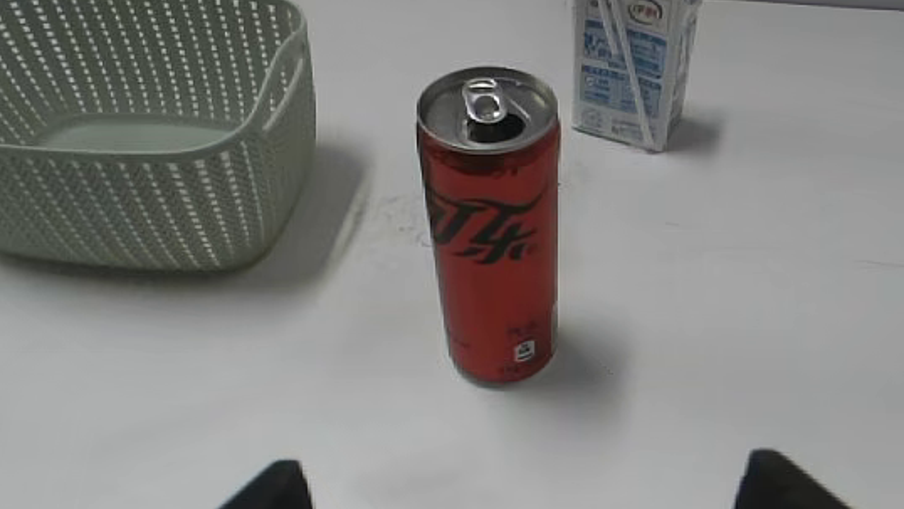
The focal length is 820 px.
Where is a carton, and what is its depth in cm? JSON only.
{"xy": [634, 59], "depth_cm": 50.0}
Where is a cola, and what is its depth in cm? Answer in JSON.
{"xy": [489, 225], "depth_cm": 34.2}
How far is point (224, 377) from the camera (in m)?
0.43
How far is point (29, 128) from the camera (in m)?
0.56
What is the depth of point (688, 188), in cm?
51.6
